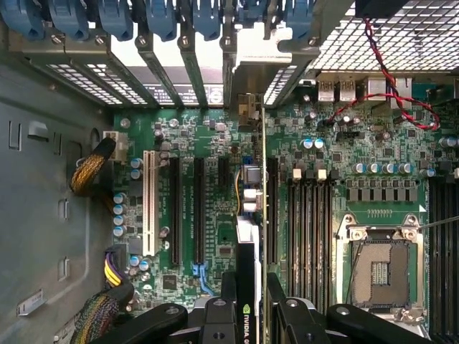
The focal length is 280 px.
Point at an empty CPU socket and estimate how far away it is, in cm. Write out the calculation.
Location: (376, 269)
Endpoints: (380, 307), (382, 240)
Span in the image = √((382 − 380)² + (307 − 240)²) = 67 px
Physical span ≈ 5.8 cm
Depth = focal length × physical span / span in the image = 280 × 5.8 / 67 = 24.2 cm
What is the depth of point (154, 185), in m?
0.232
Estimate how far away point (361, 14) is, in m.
0.116
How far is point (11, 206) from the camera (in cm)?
13.8
